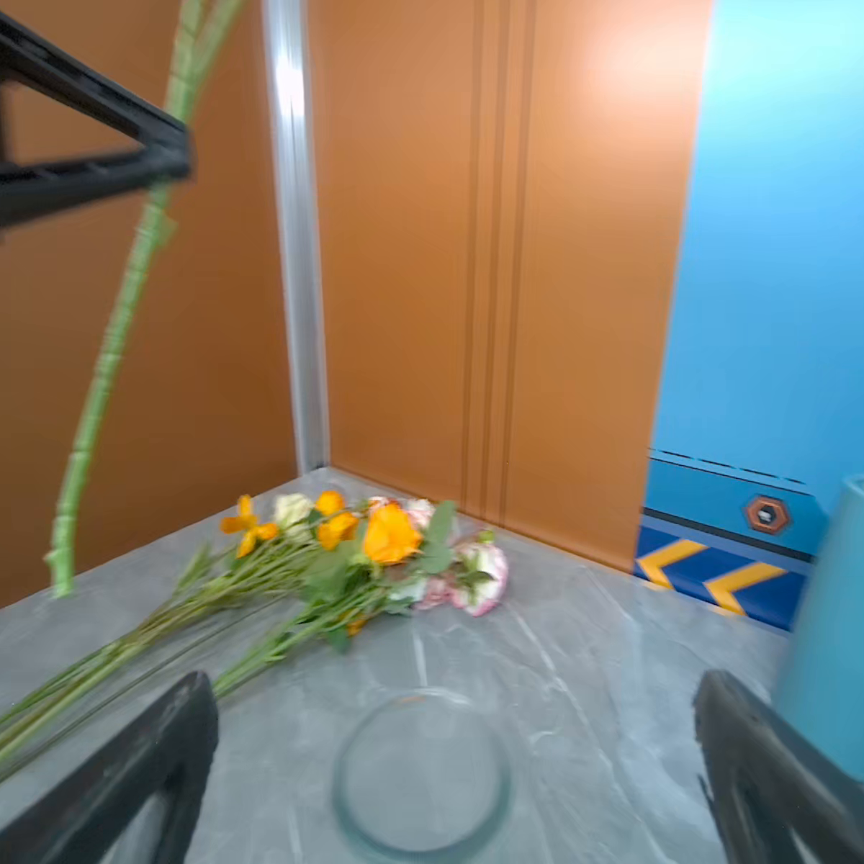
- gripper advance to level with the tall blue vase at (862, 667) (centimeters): 18.0
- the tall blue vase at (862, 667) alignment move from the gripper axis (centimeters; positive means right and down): [30.9, 23.2]
